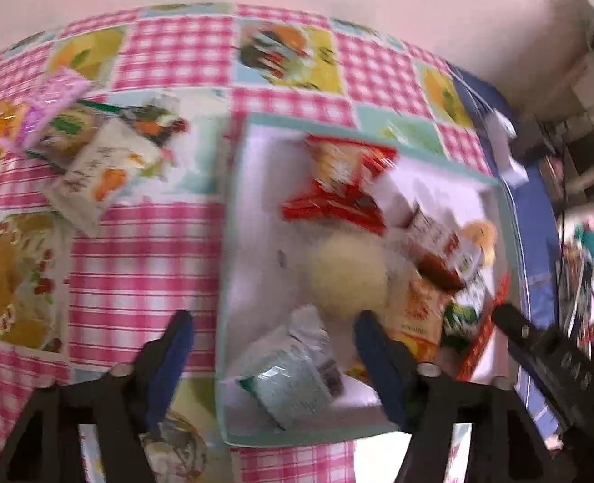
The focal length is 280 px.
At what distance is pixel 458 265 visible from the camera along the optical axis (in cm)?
18.3

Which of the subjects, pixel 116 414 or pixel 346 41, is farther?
pixel 346 41

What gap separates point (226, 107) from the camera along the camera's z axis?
21.9 centimetres

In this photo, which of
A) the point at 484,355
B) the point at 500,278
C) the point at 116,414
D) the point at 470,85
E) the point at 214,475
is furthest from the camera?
the point at 470,85

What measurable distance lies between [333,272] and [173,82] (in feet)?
0.72

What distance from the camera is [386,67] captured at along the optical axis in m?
0.29

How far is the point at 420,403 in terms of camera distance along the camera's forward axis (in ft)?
0.21

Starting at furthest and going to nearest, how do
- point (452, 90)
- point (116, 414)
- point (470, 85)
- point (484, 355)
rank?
point (470, 85) > point (452, 90) > point (484, 355) > point (116, 414)

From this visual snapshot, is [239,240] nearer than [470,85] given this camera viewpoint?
Yes

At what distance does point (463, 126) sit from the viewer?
1.015 feet

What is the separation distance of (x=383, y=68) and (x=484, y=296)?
0.926 feet

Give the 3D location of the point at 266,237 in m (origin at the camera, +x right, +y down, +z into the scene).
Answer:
(-0.021, -0.003, 0.195)

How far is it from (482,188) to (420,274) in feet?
0.56

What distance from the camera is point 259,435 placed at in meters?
0.14

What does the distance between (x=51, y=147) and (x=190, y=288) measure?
164 millimetres

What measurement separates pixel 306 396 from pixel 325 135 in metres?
0.19

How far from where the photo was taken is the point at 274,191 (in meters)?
0.20

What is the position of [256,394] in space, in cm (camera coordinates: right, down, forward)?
(-2.1, 8.2, 13.4)

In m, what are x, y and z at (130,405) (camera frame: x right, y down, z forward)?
(-0.040, 0.041, 0.052)

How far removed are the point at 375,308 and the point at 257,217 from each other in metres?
0.10

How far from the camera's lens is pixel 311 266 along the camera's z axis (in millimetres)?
166

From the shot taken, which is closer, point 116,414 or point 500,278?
point 116,414

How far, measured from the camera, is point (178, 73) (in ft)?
0.71
